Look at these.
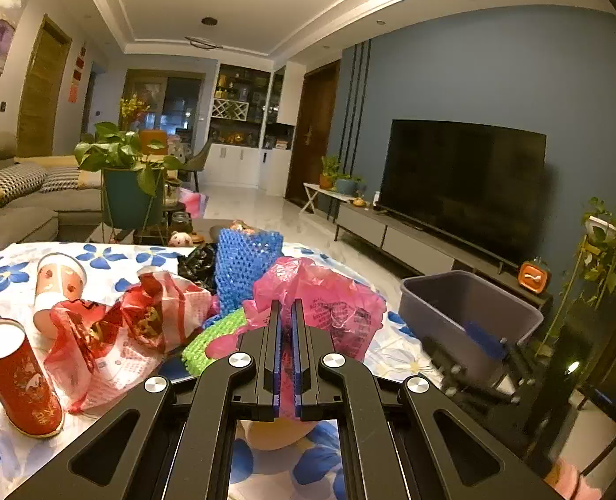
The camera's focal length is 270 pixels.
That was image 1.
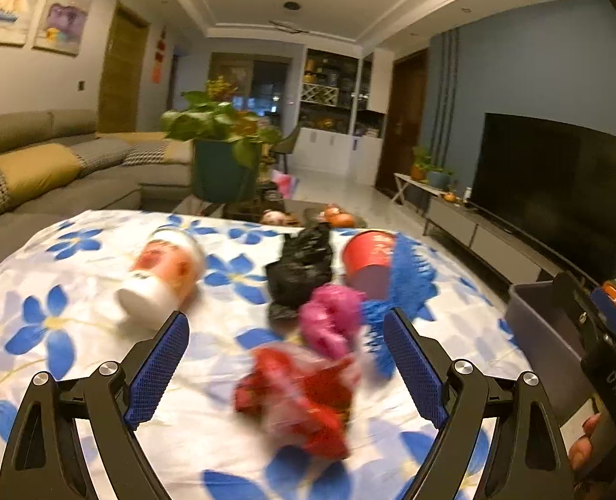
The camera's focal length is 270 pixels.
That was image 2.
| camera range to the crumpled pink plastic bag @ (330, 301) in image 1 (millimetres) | 134 |
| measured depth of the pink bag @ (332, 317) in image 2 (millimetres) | 223 |
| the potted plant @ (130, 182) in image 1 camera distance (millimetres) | 503 |
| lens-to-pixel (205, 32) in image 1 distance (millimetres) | 2865 |
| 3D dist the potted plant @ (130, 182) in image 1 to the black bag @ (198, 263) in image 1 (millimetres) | 377 |
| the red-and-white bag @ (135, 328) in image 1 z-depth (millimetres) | 195 |
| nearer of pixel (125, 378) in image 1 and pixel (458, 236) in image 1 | pixel (125, 378) in image 1 |
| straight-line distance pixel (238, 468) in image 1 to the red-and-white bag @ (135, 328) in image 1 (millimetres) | 147 |
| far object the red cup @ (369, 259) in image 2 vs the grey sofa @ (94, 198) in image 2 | grey sofa |
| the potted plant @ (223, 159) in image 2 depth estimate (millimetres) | 548 |
